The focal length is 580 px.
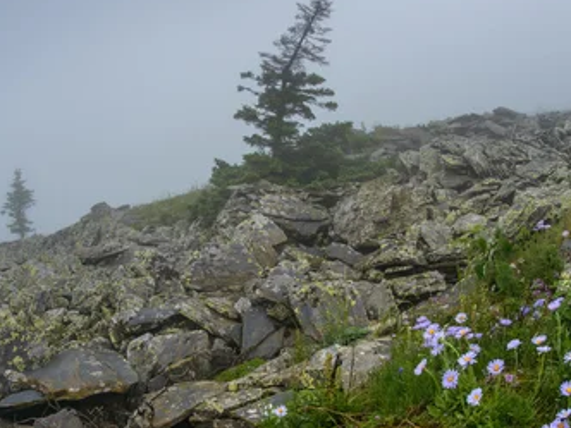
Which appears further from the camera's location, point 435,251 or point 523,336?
point 435,251

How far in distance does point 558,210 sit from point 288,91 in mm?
11957

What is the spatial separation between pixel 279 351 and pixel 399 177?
1053 cm

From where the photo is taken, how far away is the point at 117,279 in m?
13.0

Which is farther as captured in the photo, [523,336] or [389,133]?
[389,133]

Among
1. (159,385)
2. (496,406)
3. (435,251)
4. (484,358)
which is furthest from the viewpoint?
(435,251)

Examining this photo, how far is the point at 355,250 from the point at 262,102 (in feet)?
29.7

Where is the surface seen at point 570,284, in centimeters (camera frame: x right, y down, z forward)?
(278, 70, 578)

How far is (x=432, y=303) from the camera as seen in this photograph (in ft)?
28.6

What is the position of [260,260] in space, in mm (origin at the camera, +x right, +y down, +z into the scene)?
(-580, 1066, 13165)

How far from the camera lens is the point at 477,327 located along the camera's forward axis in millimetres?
6249

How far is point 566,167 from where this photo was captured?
16.5 m

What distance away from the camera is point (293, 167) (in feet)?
65.4

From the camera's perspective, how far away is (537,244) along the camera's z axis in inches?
316

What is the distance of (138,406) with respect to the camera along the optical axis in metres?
8.73

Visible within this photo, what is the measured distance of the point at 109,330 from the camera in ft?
36.0

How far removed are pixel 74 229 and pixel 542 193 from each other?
1792 cm

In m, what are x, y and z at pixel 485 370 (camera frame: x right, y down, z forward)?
(1.83, 1.44, 5.33)

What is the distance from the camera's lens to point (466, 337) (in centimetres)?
544

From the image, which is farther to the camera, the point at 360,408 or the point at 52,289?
the point at 52,289

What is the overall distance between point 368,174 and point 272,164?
130 inches

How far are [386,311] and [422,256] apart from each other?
2.28m

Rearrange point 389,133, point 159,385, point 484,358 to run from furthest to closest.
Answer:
point 389,133
point 159,385
point 484,358
